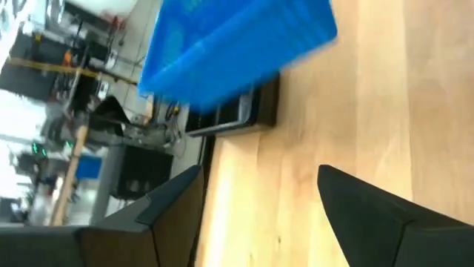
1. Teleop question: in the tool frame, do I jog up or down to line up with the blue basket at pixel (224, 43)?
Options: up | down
up
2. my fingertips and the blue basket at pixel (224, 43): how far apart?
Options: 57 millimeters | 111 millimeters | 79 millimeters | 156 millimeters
79 millimeters
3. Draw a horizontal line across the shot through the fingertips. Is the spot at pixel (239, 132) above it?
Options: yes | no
yes
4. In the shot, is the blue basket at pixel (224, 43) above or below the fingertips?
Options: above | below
above
